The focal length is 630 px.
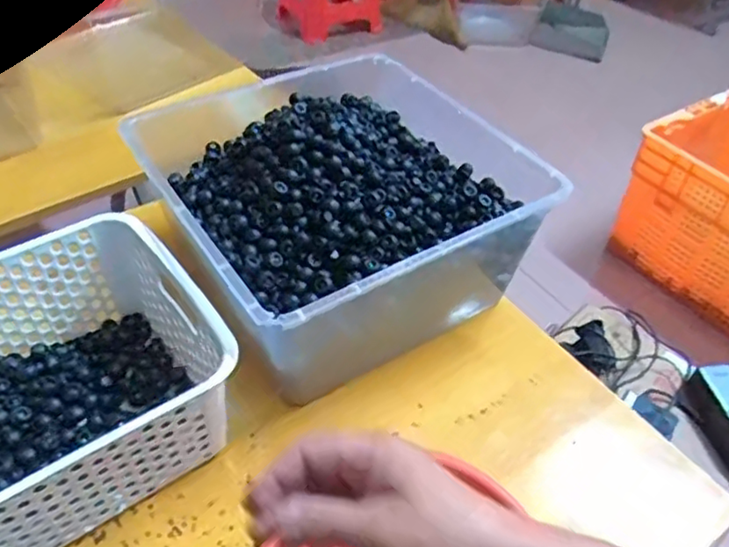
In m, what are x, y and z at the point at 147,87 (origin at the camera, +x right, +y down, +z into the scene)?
(-0.331, -0.284, 0.962)

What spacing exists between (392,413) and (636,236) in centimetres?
101.0

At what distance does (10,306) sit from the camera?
1.674 ft

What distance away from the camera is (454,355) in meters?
0.56

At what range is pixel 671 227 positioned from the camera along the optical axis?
125.4cm

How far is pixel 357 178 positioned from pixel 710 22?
8.235ft

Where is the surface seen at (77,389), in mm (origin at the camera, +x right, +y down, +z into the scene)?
(-231, 93, 505)

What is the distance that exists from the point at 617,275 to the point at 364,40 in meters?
1.21

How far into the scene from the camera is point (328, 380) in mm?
521

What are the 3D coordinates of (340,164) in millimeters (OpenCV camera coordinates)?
(-21, -96, 553)

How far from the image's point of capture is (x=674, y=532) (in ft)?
1.50

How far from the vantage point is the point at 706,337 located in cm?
129.0

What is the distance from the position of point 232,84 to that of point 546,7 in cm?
179.7

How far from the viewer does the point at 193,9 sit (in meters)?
2.15

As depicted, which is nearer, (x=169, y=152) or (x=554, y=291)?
(x=169, y=152)

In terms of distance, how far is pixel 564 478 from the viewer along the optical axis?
49.8cm

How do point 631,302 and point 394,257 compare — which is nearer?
point 394,257

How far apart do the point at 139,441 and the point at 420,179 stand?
0.34 metres

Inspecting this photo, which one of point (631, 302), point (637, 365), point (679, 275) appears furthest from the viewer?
point (631, 302)

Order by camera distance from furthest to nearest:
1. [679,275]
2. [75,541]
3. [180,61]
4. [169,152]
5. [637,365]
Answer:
1. [679,275]
2. [180,61]
3. [637,365]
4. [169,152]
5. [75,541]

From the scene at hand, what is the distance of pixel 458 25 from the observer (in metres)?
2.23

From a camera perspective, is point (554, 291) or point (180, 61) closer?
point (180, 61)

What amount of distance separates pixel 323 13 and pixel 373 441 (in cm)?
210.9
